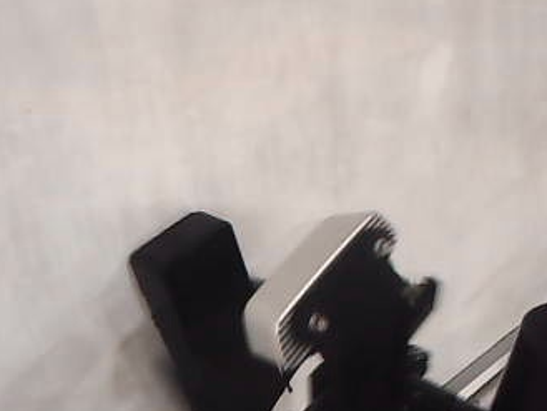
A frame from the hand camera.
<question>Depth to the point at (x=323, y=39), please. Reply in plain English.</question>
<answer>The point at (x=323, y=39) sits about 41.9 centimeters away.</answer>
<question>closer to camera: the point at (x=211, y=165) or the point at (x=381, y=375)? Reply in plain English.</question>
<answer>The nearer one is the point at (x=381, y=375).</answer>
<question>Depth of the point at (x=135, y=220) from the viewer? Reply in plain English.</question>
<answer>36.6 centimeters.</answer>
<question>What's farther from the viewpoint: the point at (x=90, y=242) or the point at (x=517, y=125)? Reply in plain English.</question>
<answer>The point at (x=517, y=125) is the farther one.</answer>
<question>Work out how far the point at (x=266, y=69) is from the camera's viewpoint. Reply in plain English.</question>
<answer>Its depth is about 39.8 centimeters.</answer>
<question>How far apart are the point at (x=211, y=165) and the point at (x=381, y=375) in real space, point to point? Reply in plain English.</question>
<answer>It's about 14.2 centimeters.</answer>
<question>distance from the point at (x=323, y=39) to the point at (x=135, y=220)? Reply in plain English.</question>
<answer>Approximately 14.6 centimeters.</answer>
